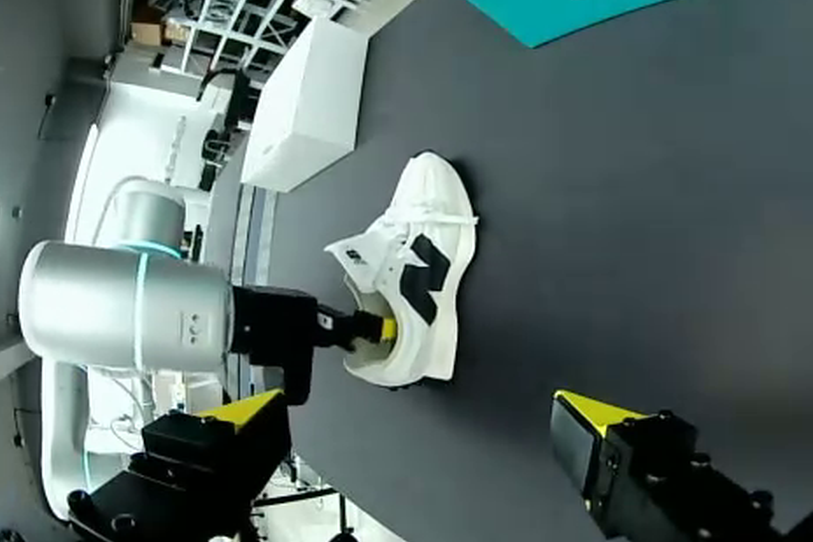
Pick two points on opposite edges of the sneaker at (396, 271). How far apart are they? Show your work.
True span ≈ 14.4 cm
Edges: (346, 279), (470, 261)
Span in pixels = sqrt((470 - 346)^2 + (279 - 261)^2) = 125 px
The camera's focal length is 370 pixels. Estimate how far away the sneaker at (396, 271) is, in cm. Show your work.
Depth = focal length * true span / span in pixels = 370 * 14.4 / 125 = 42.6 cm
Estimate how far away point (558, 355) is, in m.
0.34
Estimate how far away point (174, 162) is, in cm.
333.1
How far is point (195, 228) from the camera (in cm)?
344.1
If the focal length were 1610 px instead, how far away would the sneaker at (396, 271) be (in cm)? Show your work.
Depth = focal length * true span / span in pixels = 1610 * 14.4 / 125 = 185.5 cm
